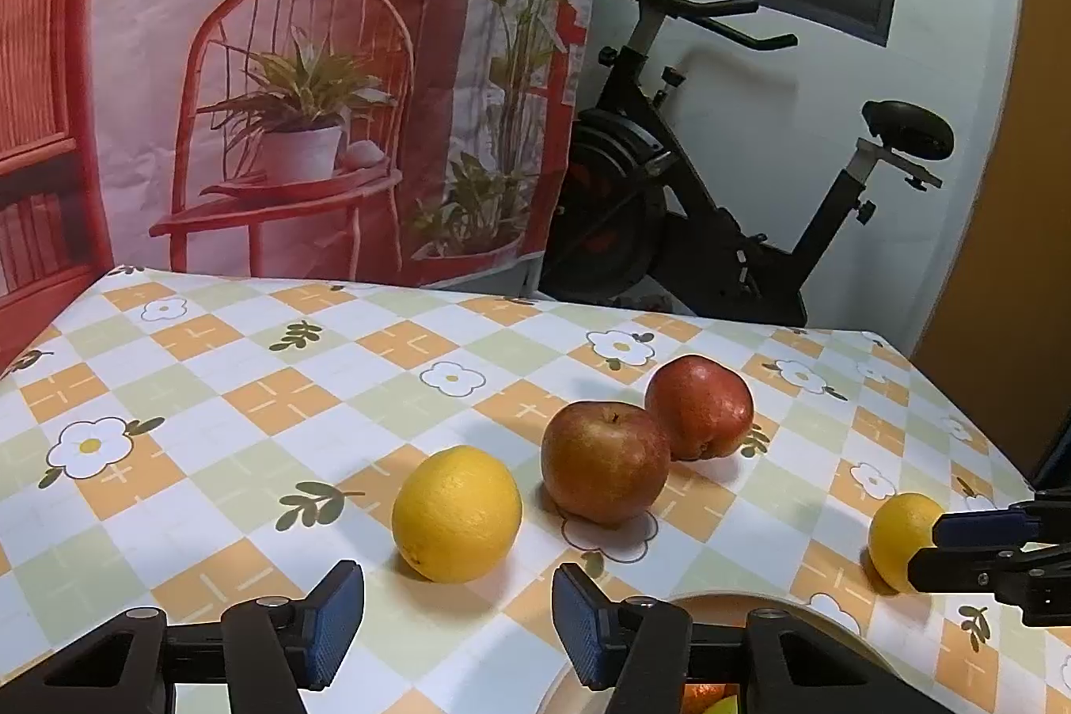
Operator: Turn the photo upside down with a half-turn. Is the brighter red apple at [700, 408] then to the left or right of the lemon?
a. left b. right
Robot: a
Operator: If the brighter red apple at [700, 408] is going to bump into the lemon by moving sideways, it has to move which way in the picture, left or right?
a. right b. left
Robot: b
